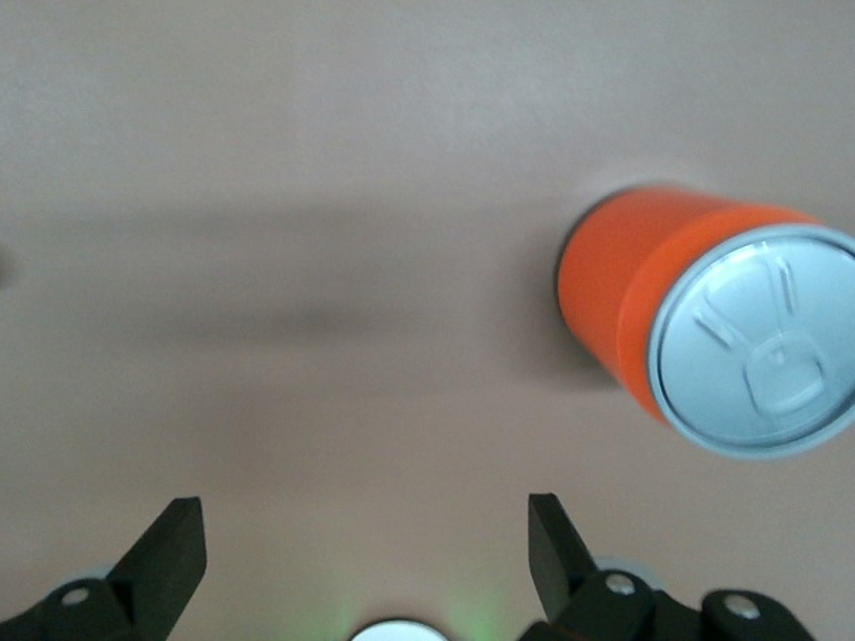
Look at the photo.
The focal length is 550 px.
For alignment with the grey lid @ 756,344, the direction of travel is right.
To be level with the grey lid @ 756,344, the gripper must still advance 20 cm.
